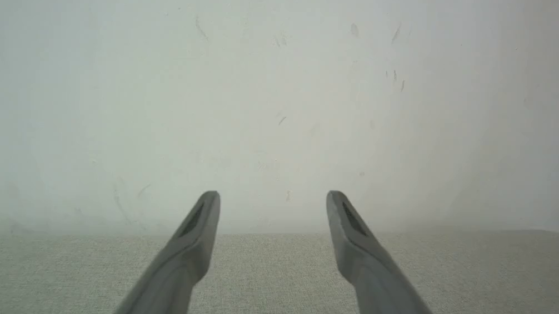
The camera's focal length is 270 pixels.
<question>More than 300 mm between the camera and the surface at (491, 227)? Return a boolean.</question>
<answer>True</answer>
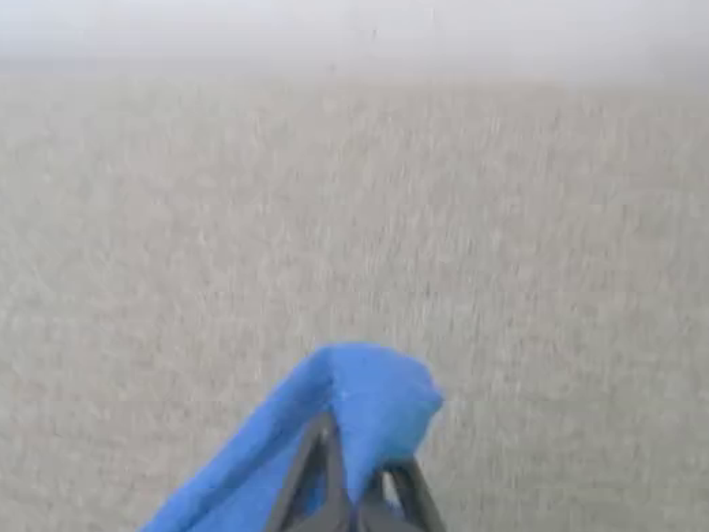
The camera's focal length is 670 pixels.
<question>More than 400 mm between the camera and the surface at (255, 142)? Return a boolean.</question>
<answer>False</answer>
